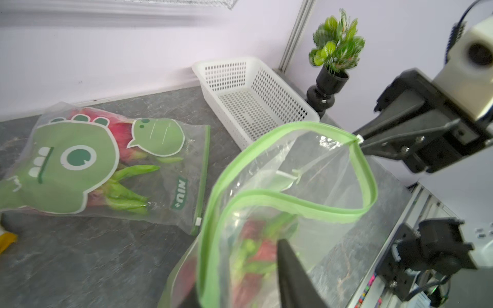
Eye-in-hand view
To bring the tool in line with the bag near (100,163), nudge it left.
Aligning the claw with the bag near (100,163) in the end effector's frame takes 10.2 inches left and 2.6 inches down.
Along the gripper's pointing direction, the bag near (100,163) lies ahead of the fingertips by 7.9 inches.
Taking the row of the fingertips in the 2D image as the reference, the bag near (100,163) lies above it.
